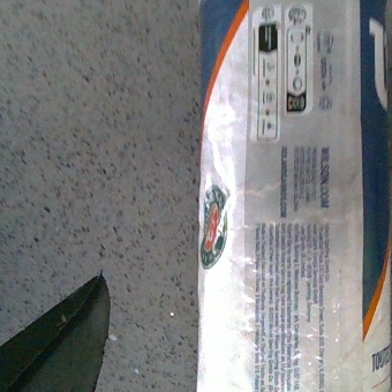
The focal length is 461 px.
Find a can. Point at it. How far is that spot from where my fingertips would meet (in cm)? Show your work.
Where the fingertips would meet: at (289, 293), depth ≈ 10.0 cm
Can: at (288, 221), depth ≈ 15.0 cm
Forward = object depth - fingertip depth = 15.0 - 10.0 = 5.0 cm
Right of the fingertips ≈ 0.3 cm
Down from the fingertips ≈ -1.2 cm
Total distance = √(forward² + right² + down²) = √(5.0² + 0.3² + (-1.2)²) = 5.2 cm
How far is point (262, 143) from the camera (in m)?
0.153
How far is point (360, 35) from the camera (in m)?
0.158
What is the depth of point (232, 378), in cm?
15.3
